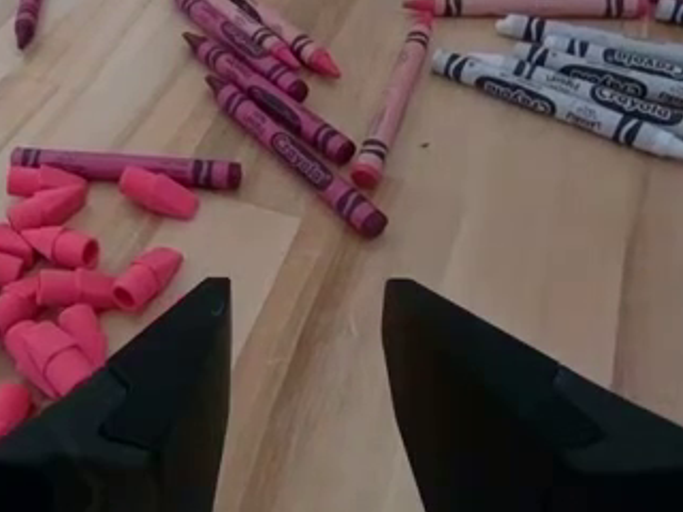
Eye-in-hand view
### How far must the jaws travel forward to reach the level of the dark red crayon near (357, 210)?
99 mm.

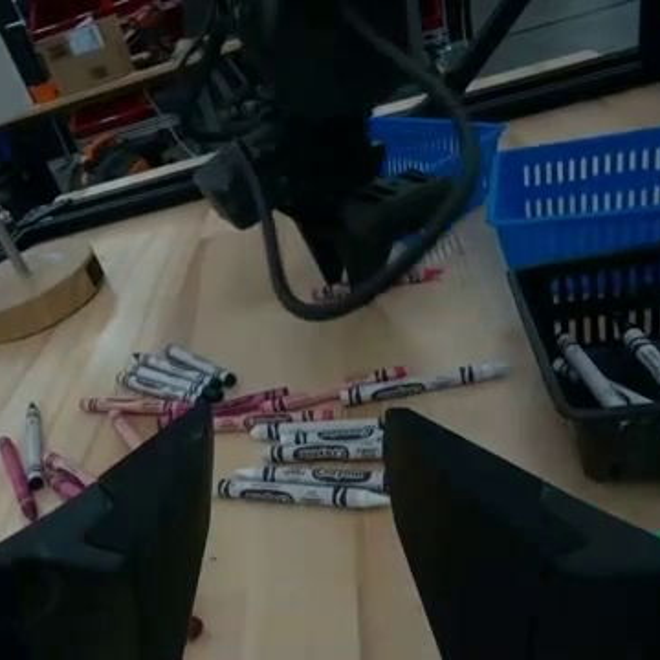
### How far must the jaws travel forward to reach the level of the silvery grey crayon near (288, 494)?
145 mm.

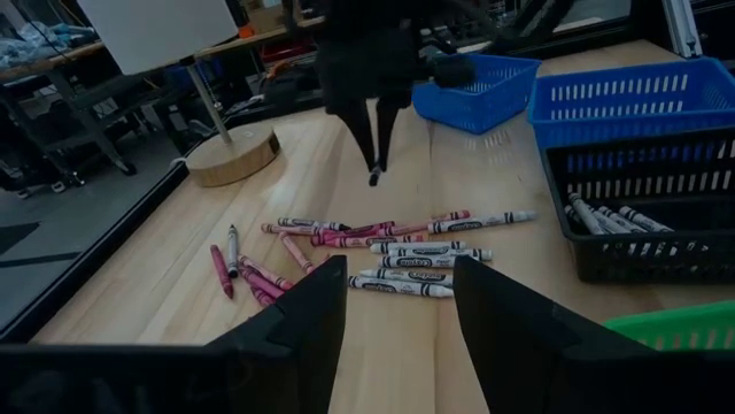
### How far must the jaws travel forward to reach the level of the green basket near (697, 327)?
37 mm.

